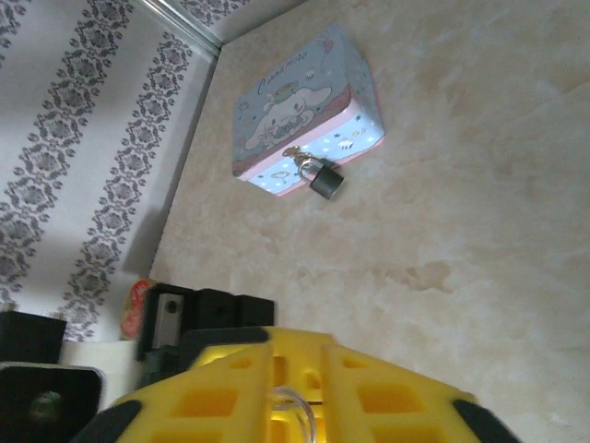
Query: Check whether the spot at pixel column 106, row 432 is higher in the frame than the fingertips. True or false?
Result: false
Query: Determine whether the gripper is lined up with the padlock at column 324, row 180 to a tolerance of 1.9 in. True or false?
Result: false
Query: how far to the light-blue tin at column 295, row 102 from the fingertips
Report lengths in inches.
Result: 13.9
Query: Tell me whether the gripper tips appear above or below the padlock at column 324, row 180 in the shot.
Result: below
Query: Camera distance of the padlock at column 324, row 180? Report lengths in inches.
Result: 16.1
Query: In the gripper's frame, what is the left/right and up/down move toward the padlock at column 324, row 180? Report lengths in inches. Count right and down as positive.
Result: [1.3, 2.4]
